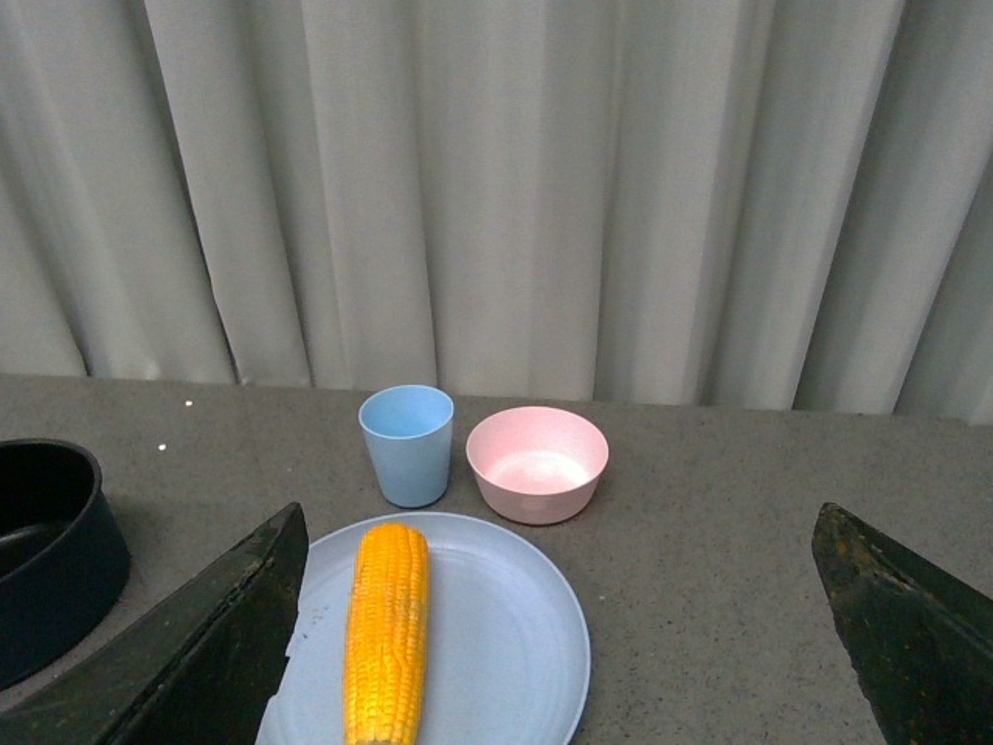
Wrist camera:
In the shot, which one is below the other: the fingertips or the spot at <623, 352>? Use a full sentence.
The fingertips appear below the spot at <623, 352> in the shot.
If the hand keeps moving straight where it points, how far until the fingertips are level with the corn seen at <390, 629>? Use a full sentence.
Counting only the direction the gripper points, the corn seen at <390, 629> is ahead of the jaw tips by 0.166 meters.
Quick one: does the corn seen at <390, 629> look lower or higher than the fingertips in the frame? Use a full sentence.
In the frame, the corn seen at <390, 629> appears lower than the fingertips.
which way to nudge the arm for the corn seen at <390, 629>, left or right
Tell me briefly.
The corn seen at <390, 629> lies to the gripper's left.
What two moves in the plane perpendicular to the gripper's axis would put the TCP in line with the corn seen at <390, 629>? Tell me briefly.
Go 0.072 meters left and 0.241 meters down.
